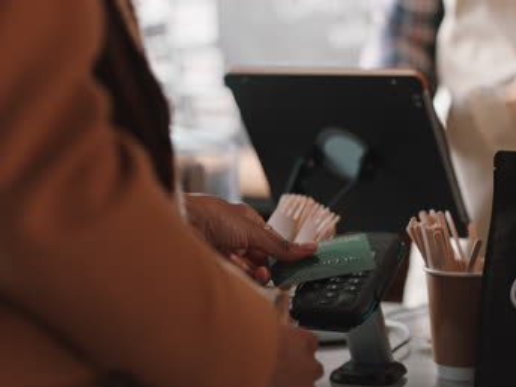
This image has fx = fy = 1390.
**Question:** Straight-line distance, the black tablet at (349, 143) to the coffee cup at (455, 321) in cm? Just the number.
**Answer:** 39.8

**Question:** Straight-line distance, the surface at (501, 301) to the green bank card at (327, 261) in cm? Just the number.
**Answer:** 15.1

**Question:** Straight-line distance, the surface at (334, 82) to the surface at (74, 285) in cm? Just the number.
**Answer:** 72.6

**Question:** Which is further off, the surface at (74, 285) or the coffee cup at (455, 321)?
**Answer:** coffee cup at (455, 321)

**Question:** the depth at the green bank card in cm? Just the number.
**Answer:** 112.2

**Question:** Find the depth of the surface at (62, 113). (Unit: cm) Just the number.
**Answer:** 77.5

